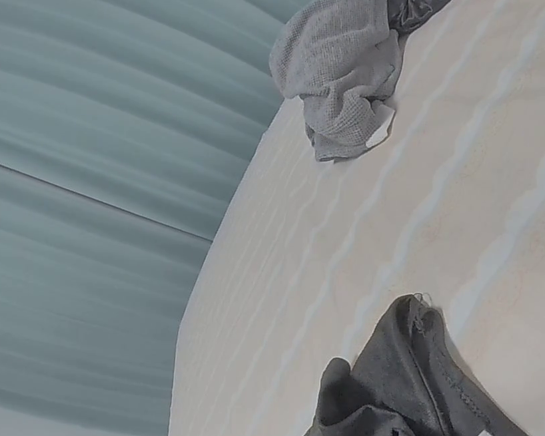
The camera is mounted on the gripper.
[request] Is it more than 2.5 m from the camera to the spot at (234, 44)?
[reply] No
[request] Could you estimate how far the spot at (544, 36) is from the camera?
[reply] 0.181 m
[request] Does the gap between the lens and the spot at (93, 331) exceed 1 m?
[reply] Yes
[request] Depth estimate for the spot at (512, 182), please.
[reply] 0.157 m
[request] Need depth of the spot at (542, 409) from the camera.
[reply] 0.089 m
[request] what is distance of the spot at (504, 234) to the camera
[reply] 0.148 m
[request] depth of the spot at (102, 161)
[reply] 1.571 m
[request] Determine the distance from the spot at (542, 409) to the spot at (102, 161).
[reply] 1.735 m
